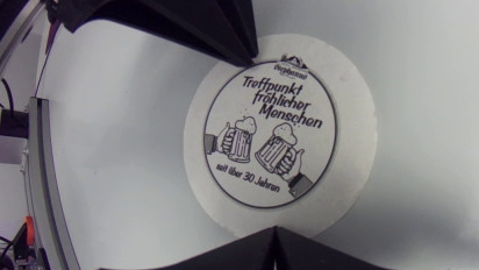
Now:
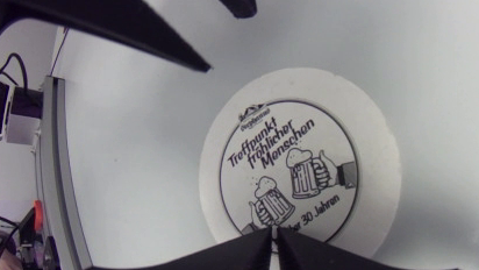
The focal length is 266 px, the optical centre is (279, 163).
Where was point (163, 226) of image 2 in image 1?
[139, 228]
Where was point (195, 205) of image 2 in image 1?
[165, 206]
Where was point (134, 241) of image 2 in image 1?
[116, 246]
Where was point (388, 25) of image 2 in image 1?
[325, 22]
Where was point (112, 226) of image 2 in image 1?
[97, 234]
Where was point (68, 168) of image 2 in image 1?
[55, 183]
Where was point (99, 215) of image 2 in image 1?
[85, 225]
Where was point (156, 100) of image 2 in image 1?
[128, 113]
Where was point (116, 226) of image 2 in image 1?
[101, 233]
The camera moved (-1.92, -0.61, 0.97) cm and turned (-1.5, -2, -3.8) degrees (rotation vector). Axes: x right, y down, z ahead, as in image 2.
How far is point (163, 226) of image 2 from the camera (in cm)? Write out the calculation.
Match in image 1: (139, 228)
Lens distortion: too large to triangulate
Depth: about 15.9 cm
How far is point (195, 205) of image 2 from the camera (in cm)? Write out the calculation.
Match in image 1: (165, 206)
Lens distortion: too large to triangulate
Depth: about 14.6 cm
